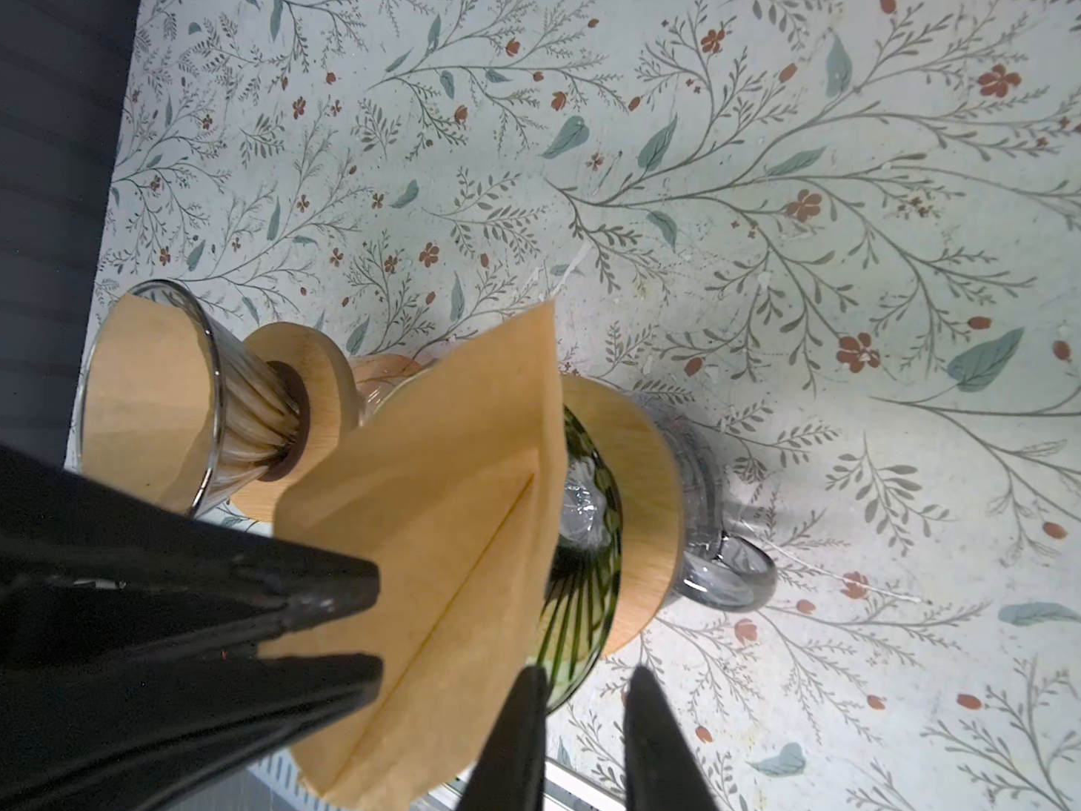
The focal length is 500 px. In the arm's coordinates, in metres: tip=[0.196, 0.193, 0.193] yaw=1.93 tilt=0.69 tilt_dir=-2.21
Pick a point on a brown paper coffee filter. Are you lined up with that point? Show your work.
Brown paper coffee filter: at (149, 406)
Going straight down, the gripper lands at: (681, 590)
Error right in the image ~ -0.217 m
Error up in the image ~ 0.064 m
Image right, in the arm's axes = (cos(yaw), sin(yaw)) = (cos(1.93), sin(1.93)) = (-0.352, 0.936)
Image up, in the arm's axes = (-sin(yaw), cos(yaw)) = (-0.936, -0.352)
Move = error right * image right + error up * image up = -0.217 * (-0.352, 0.936) + 0.064 * (-0.936, -0.352) = (0.016, -0.226) m
Target = tip + move = (0.196, 0.193) + (0.016, -0.226) = (0.212, -0.033) m
Length of the move = sqrt(0.016**2 + (-0.226)**2) = 0.227 m
Lined up (within 0.02 m)? 0.227 >= 0.02, so no
